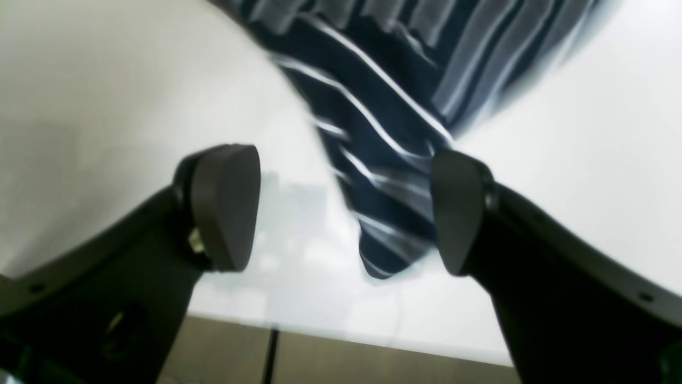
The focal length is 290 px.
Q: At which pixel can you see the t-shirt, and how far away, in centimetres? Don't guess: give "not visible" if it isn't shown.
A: (383, 133), 21.4 cm
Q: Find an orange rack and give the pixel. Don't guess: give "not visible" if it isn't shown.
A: not visible
